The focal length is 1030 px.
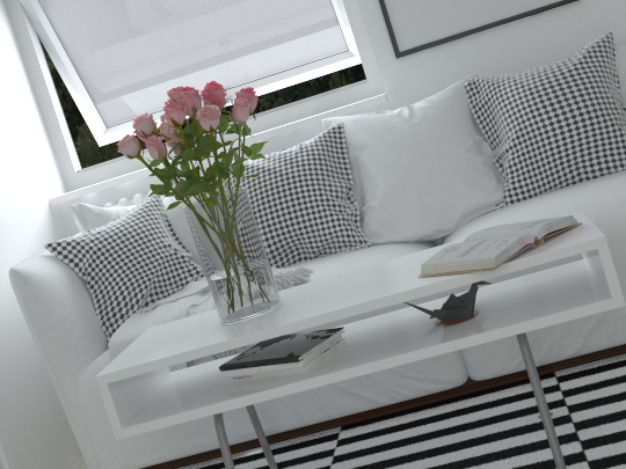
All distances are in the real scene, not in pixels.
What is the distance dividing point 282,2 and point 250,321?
2186 mm

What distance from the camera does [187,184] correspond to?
2490mm

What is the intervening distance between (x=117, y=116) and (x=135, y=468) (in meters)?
1.94

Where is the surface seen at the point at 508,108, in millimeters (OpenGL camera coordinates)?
(658, 426, -3465)

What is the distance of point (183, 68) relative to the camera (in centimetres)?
451

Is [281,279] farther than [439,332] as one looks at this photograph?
Yes

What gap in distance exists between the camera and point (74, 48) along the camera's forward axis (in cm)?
442

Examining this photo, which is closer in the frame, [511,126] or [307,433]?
[307,433]

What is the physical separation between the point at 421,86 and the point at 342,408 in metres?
1.44

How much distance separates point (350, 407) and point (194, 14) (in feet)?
6.64

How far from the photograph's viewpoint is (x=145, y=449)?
126 inches

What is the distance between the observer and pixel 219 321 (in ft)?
8.64

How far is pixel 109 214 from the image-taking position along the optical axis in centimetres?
363

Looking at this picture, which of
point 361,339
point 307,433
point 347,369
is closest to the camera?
point 347,369

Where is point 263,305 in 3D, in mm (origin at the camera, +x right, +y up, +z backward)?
(-122, -173, -2538)

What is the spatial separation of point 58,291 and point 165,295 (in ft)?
1.25

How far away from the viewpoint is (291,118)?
419 cm

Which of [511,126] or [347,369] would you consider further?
[511,126]

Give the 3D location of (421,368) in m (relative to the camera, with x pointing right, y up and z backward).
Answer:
(0.32, -0.39, -3.04)

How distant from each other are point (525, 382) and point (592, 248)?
914mm

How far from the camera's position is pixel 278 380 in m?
2.44

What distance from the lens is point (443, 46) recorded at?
3934 millimetres

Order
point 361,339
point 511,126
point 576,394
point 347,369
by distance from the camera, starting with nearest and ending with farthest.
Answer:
point 347,369
point 361,339
point 576,394
point 511,126
